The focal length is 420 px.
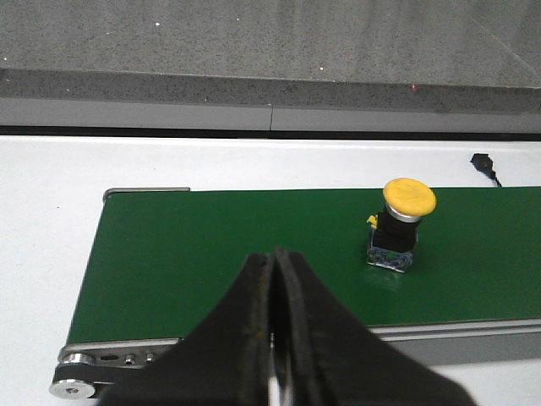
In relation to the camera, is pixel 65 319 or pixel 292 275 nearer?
pixel 292 275

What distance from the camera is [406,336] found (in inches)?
12.49

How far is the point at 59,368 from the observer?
268 mm

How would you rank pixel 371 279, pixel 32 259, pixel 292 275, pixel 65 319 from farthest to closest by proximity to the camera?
pixel 32 259
pixel 65 319
pixel 371 279
pixel 292 275

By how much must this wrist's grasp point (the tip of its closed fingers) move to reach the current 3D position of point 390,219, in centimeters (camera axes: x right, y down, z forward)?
(9.3, -0.7, 20.7)

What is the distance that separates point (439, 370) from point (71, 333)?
0.974ft

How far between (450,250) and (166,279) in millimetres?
245

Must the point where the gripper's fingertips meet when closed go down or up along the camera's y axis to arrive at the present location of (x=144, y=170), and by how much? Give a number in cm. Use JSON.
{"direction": "up", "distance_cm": 5.2}

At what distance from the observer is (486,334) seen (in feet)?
1.066

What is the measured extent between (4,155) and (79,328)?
32.6cm

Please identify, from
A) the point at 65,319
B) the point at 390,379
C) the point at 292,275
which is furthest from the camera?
the point at 65,319

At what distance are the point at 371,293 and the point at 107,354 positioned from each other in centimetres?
19.7

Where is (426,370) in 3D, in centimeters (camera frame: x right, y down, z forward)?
(2.2, 2.6, 5.9)

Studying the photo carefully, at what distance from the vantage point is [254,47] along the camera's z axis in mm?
584

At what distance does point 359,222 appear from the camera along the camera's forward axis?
389 mm

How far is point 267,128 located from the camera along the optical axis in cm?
58.8

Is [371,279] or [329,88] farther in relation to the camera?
[329,88]

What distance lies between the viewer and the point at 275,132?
23.35 inches

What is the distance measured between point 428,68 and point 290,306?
0.577m

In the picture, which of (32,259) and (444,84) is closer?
(32,259)

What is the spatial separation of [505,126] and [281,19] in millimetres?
375

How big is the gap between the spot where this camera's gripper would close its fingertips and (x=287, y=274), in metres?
0.024

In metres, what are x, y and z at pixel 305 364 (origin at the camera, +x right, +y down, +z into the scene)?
(0.005, 0.026, 0.061)

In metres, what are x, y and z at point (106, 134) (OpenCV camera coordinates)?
(-0.222, -0.069, 0.565)

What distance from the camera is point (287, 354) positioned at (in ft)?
0.289

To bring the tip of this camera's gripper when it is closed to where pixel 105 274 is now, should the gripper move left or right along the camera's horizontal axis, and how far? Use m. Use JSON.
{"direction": "left", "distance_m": 0.128}

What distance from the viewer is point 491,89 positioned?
55.7 centimetres
